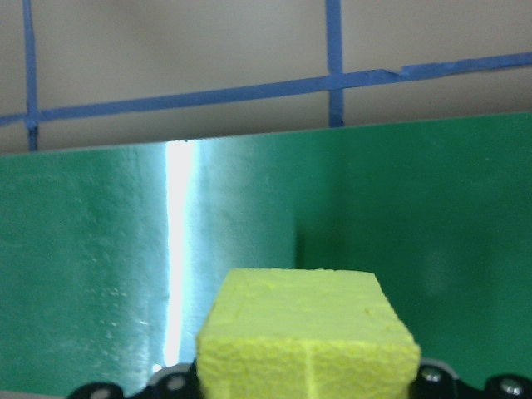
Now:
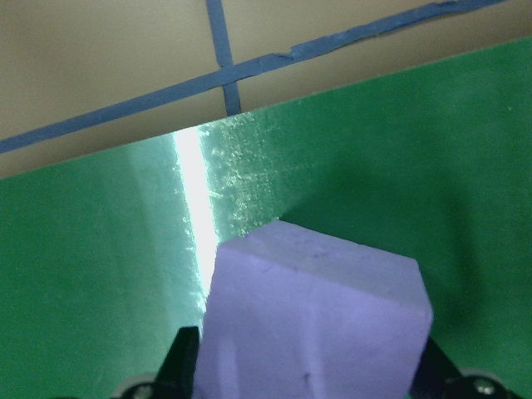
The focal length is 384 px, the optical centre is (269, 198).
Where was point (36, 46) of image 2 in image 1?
[142, 20]
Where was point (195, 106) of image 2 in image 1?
[299, 105]
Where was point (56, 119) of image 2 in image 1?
[153, 93]
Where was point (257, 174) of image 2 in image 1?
moved
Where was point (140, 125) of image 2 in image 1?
[239, 113]
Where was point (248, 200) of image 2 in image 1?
moved
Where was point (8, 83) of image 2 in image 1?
[106, 50]
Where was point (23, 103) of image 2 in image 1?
[119, 72]
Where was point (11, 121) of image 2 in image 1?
[102, 88]
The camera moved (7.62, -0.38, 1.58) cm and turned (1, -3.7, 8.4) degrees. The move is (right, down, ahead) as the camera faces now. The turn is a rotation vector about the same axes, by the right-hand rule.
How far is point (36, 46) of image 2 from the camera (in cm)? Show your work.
In image 1: (142, 20)
Lens distortion: small
Corrected for the turn = (142, 20) rotated by (-1, 3.7, -8.4) degrees = (146, 50)
Parallax in x = 146 - 36 = 110 px
Pixels from centre = 146 - 269 = -123 px
Depth = (focal length · move right - pixels from centre · move ahead) / parallax = (384 · 7.62 - (-123) · 1.58) / 110 = (2926.08 - (-194.34)) / 110 = 3120.42 / 110 = 28.4 cm
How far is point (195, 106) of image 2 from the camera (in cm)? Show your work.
In image 1: (299, 105)
Lens distortion: small
Corrected for the turn = (299, 105) rotated by (-1, 3.7, -8.4) degrees = (310, 106)
Parallax in x = 310 - 195 = 115 px
Pixels from centre = 310 - 269 = 41 px
Depth = (focal length · move right - pixels from centre · move ahead) / parallax = (384 · 7.62 - 41 · 1.58) / 115 = (2926.08 - 64.78) / 115 = 2861.3 / 115 = 24.9 cm
